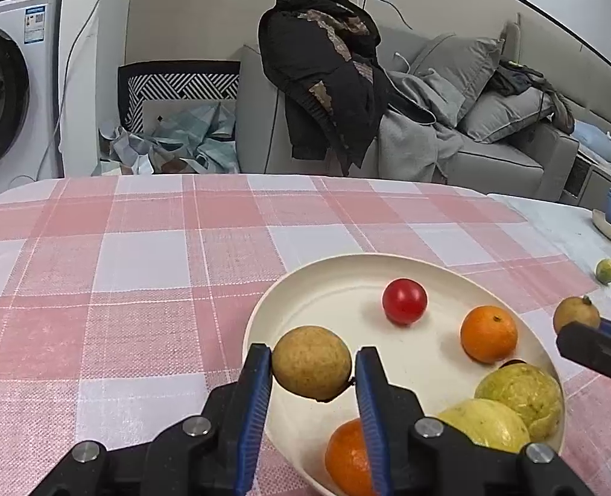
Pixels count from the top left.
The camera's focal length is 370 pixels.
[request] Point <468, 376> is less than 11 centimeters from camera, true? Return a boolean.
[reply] False
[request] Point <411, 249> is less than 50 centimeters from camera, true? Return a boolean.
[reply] True
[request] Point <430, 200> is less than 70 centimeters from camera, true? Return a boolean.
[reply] True
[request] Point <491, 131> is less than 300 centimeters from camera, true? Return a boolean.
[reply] True
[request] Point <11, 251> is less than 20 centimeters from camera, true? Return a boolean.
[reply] False
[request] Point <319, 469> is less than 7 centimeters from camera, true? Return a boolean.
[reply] False
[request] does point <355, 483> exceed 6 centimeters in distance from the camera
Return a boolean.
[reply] True
